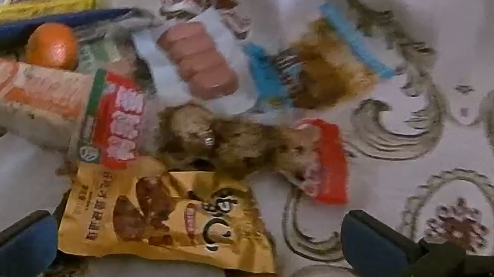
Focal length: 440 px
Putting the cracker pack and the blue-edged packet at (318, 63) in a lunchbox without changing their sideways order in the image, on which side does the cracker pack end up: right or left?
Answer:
left
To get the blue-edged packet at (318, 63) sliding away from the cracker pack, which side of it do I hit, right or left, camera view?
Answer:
left
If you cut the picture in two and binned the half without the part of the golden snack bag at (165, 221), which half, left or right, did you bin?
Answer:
right
